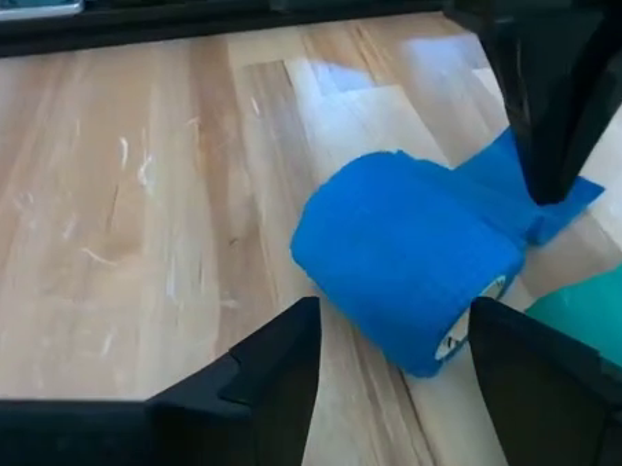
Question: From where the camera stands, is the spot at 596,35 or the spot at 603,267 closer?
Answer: the spot at 596,35

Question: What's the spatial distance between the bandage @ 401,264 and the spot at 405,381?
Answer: 3.9 cm

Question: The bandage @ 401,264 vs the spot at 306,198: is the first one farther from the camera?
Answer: no

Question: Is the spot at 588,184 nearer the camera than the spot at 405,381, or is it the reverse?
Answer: the spot at 405,381

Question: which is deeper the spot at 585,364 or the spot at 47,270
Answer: the spot at 47,270

